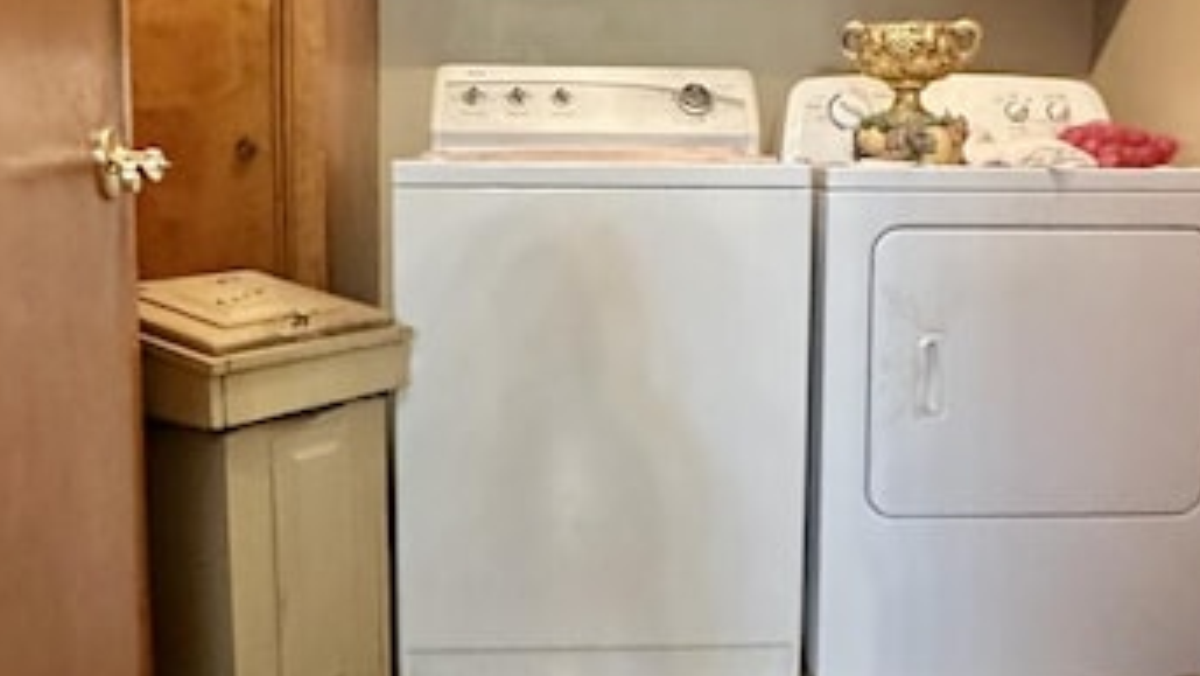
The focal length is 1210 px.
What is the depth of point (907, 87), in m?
2.19
